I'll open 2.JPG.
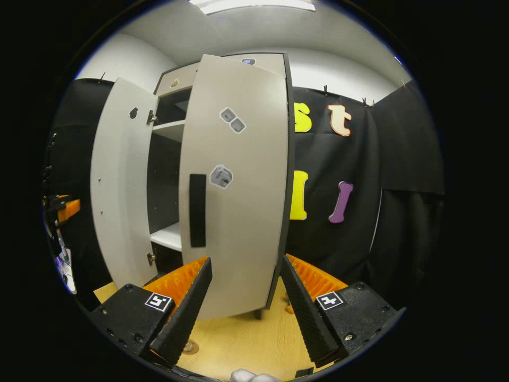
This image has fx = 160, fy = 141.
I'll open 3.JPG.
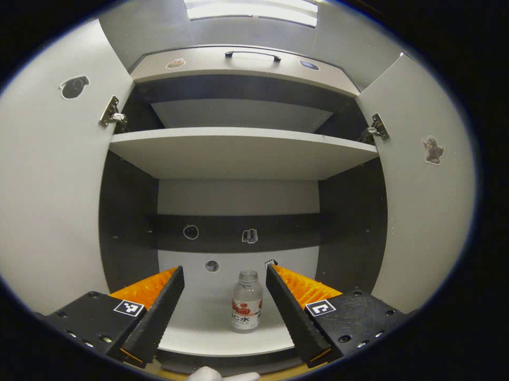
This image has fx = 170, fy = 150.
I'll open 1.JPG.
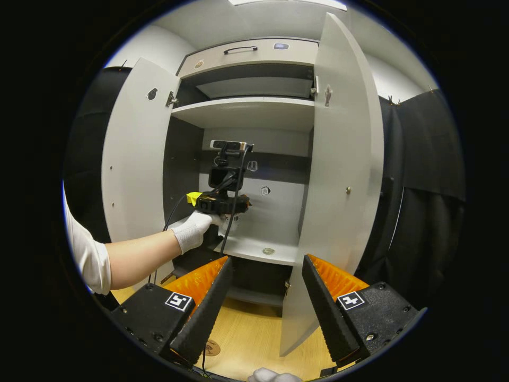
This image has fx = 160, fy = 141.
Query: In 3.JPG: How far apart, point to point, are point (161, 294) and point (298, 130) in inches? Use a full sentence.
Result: The distance of point (161, 294) from point (298, 130) is about 21 inches.
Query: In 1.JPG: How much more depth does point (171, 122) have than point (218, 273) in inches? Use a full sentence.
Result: Relative to the camera, point (171, 122) is deeper than point (218, 273) by 14 inches.
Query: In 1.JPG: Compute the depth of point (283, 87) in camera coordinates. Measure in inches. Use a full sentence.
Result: The depth at point (283, 87) is 19 inches.
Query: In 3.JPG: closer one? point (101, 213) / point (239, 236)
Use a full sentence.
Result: For point (101, 213) versus point (239, 236), closer to the camera is point (101, 213).
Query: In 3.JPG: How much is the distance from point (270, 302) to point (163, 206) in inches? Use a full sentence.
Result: The estimated distance from point (163, 206) to point (270, 302) is 18 inches.
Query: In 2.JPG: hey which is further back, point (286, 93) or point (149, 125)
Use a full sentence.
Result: Comparing how far point (286, 93) and point (149, 125) are from the camera, the farther is point (149, 125).
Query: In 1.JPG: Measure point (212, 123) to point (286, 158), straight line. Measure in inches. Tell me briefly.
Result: Straight-line distance, point (212, 123) to point (286, 158): 14 inches.
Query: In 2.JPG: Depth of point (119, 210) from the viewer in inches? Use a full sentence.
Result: Seen from the camera, point (119, 210) lies at a depth of 15 inches.
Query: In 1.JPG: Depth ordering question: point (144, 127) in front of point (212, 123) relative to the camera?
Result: Yes.
